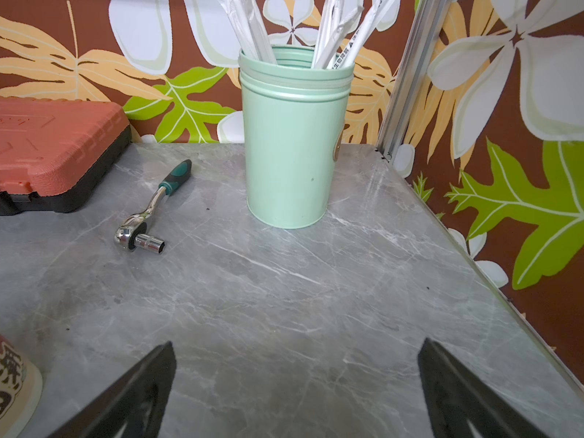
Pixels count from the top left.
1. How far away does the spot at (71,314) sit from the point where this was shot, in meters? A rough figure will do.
0.20m.
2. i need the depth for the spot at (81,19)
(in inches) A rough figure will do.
Its depth is about 13in.
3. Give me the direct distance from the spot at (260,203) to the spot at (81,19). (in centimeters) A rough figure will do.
The distance is about 35cm.
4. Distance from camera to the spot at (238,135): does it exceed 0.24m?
yep
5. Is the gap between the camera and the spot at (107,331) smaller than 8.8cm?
nope
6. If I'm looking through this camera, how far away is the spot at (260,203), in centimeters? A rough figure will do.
Around 28cm.
